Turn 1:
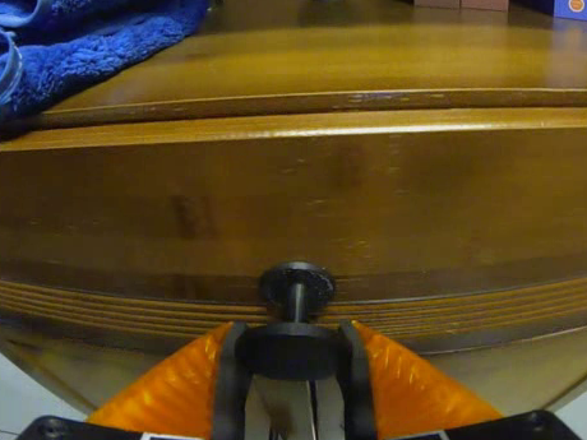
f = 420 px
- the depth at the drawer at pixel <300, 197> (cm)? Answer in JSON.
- {"estimate_cm": 12.0}
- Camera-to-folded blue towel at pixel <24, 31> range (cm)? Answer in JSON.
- {"estimate_cm": 11.9}
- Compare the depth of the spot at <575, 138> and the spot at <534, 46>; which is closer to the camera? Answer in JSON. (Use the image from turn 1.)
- {"estimate": "spot at <575, 138>"}
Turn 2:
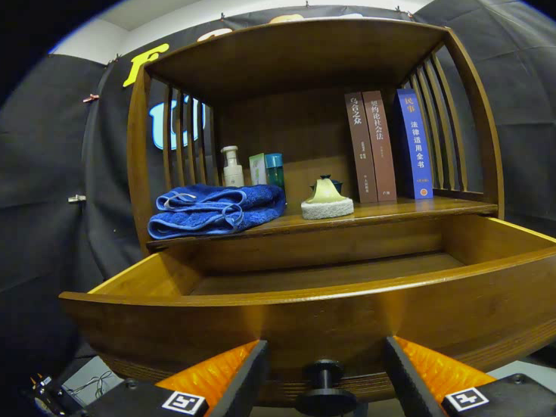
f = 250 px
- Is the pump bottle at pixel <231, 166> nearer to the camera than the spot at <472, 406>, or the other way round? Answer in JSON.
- {"estimate": "spot at <472, 406>"}
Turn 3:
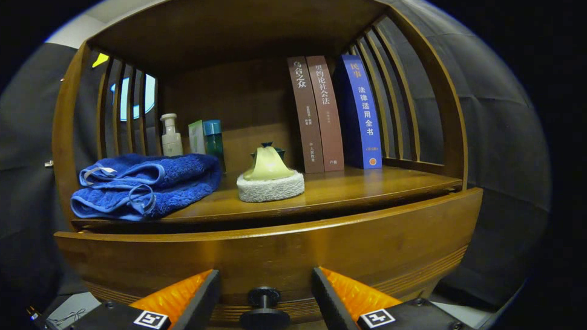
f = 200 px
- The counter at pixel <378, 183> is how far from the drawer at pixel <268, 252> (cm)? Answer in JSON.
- {"estimate_cm": 16.4}
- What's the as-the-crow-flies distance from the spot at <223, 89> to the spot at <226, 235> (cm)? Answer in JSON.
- {"estimate_cm": 47.9}
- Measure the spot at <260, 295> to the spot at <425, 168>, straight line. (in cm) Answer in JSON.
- {"estimate_cm": 30.4}
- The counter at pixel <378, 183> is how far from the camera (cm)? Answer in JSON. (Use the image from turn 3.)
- {"estimate_cm": 22.3}
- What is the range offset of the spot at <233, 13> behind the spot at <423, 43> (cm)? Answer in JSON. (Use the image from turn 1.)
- {"estimate_cm": 11.3}
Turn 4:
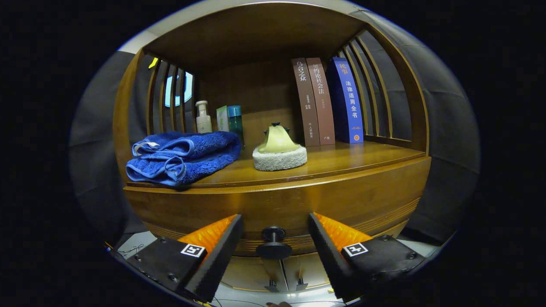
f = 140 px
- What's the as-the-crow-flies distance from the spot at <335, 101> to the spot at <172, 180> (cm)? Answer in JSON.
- {"estimate_cm": 39.7}
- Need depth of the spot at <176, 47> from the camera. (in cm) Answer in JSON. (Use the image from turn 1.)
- {"estimate_cm": 18.8}
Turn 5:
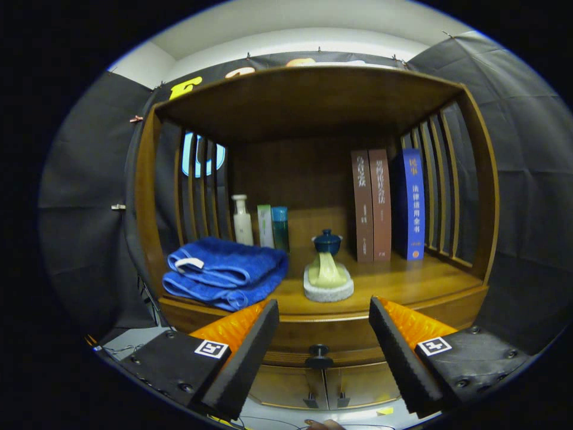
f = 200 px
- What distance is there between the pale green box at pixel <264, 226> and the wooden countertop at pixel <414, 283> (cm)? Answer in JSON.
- {"estimate_cm": 35.4}
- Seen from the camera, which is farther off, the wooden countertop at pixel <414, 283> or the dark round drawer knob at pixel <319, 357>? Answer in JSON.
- {"estimate": "wooden countertop"}
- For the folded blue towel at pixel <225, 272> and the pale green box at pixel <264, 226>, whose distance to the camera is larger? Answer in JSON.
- {"estimate": "pale green box"}
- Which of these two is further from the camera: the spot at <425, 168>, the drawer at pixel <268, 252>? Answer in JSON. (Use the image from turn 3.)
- {"estimate": "spot at <425, 168>"}
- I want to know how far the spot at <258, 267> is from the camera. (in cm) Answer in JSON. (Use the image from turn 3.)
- {"estimate_cm": 11.7}
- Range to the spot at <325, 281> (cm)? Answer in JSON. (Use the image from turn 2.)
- {"estimate_cm": 36.0}
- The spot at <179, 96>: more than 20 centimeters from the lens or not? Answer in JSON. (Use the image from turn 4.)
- {"estimate": true}
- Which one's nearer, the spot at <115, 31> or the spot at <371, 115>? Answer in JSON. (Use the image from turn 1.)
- {"estimate": "spot at <371, 115>"}
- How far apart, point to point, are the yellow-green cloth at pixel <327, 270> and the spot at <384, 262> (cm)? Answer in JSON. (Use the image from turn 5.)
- {"estimate_cm": 17.5}
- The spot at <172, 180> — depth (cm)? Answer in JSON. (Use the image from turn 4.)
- {"estimate_cm": 13.2}
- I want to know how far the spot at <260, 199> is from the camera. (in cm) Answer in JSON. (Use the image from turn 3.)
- {"estimate_cm": 18.6}
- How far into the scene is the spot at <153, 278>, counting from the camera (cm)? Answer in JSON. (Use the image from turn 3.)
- {"estimate_cm": 10.3}
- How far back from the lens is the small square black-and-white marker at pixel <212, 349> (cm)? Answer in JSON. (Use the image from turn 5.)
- {"estimate_cm": 6.3}
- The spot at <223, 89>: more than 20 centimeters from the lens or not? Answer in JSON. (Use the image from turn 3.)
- {"estimate": true}
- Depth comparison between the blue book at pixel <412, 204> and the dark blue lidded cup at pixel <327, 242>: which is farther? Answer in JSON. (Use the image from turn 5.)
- {"estimate": "dark blue lidded cup"}
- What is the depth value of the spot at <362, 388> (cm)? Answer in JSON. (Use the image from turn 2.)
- {"estimate_cm": 11.7}
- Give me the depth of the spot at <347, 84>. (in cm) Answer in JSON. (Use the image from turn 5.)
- {"estimate_cm": 23.3}
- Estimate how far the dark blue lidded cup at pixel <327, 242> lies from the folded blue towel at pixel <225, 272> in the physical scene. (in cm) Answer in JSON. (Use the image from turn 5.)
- {"estimate_cm": 24.8}
